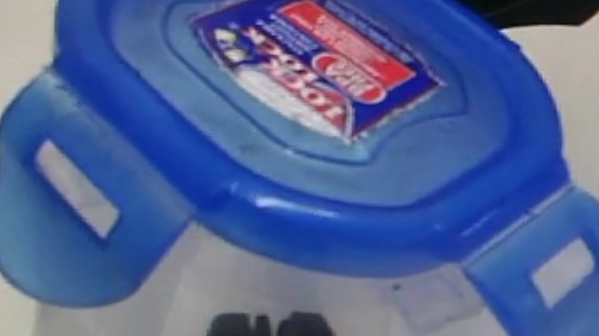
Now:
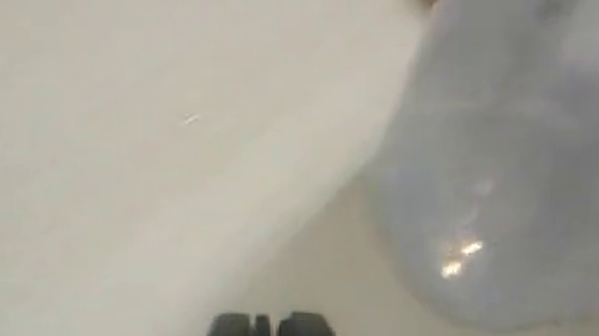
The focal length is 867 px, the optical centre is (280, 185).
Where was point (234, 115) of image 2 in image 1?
out of view
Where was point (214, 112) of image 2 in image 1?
out of view
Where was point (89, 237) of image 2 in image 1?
out of view
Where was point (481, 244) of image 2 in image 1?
out of view
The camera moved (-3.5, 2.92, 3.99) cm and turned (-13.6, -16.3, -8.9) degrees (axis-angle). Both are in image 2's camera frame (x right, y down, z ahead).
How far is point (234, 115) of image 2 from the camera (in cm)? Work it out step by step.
Match in image 1: out of view, so can't triangulate
Depth ≈ 24.8 cm
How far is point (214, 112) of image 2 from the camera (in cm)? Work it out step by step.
Match in image 1: out of view, so can't triangulate
Depth ≈ 24.8 cm
